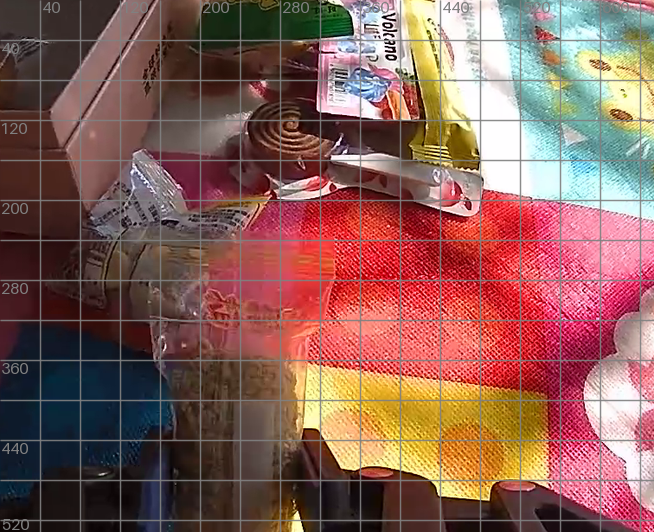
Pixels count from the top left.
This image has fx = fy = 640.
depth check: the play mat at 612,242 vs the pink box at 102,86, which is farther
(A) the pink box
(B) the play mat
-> B
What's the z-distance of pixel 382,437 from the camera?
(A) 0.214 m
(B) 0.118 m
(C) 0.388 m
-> A
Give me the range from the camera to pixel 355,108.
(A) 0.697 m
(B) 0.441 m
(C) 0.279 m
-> C
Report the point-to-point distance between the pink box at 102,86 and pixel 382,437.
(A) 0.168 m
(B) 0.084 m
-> A
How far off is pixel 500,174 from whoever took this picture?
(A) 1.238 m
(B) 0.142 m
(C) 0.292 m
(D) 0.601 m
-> C
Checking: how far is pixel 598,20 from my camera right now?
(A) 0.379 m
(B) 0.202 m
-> A
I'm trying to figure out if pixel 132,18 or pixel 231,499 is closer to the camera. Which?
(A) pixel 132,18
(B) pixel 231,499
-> B
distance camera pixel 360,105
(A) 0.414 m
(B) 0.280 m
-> B
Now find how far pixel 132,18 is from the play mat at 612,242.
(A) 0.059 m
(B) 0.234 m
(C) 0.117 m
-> B
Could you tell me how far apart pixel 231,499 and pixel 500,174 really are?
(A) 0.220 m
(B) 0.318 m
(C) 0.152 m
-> A
